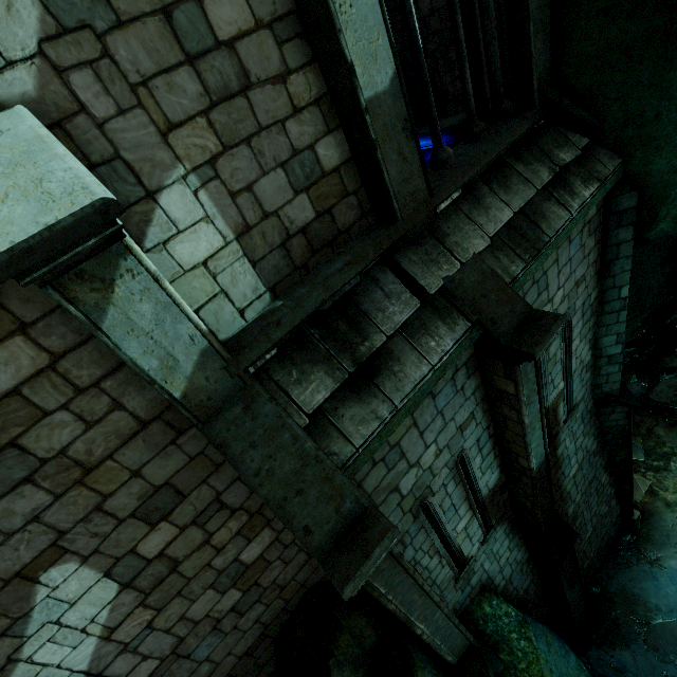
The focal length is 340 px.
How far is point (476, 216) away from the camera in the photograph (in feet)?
14.9

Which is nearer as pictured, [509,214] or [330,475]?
[330,475]

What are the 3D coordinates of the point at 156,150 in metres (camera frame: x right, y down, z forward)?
(-1.51, -1.55, 2.80)

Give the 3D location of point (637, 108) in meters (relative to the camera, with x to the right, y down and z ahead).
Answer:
(4.25, -3.27, 4.82)

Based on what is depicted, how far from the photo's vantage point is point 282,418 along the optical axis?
337cm

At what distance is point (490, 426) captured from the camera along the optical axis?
569cm

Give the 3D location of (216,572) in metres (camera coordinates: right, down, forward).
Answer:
(-1.57, 3.02, 4.36)

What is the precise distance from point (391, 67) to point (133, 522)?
5369mm

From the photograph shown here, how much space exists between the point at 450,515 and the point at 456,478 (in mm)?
753

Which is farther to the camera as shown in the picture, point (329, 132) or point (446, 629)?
point (446, 629)

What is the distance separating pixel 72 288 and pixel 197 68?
6.77 feet

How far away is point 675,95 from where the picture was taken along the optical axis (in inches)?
181

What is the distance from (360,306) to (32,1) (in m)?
3.33

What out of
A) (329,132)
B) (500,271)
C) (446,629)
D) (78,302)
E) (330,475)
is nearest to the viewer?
(78,302)

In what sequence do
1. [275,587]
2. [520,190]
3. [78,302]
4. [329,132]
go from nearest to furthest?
[78,302], [329,132], [520,190], [275,587]

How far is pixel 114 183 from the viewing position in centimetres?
270

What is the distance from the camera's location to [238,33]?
292 cm

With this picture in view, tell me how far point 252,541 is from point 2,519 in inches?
106

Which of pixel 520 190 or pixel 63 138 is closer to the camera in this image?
pixel 63 138

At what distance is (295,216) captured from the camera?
3689mm

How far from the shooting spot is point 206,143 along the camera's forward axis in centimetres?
301

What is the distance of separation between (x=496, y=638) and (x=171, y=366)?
8.62 m

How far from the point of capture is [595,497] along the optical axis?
10633mm
